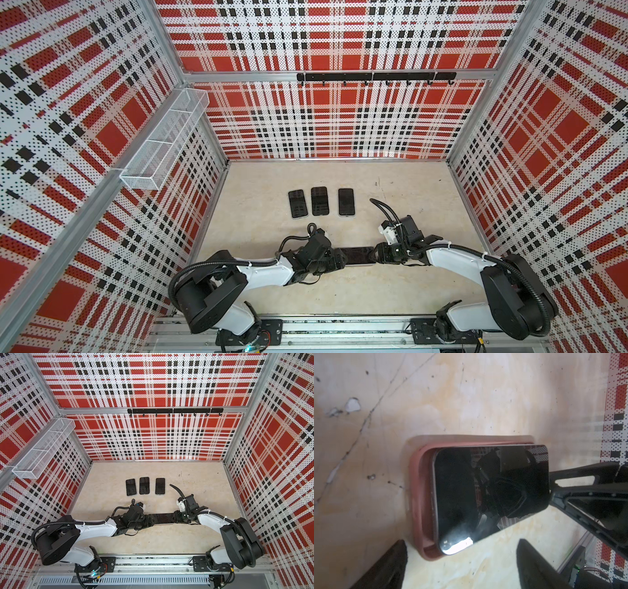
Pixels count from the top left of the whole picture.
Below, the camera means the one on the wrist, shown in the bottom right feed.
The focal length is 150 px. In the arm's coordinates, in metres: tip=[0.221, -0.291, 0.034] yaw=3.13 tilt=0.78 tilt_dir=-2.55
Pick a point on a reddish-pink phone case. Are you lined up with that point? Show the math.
Reddish-pink phone case: pixel (419, 493)
Going straight down, the gripper lands at: (448, 541)
Error right in the image: about -0.015 m
Error up in the image: about 0.032 m
Image right, in the arm's axes = (cos(yaw), sin(yaw)) = (cos(3.13), sin(3.13)) = (-1.000, 0.012)
Image up, in the arm's axes = (-sin(yaw), cos(yaw)) = (-0.012, -1.000)
Move = error right * image right + error up * image up = -0.015 * (-1.000, 0.012) + 0.032 * (-0.012, -1.000) = (0.015, -0.032) m
New position = tip + move = (0.221, -0.291) + (0.015, -0.032) = (0.236, -0.323) m
Distance to move = sqrt(0.015^2 + (-0.032)^2) = 0.035 m
Lined up (within 0.02 m)? 0.035 >= 0.02, so no
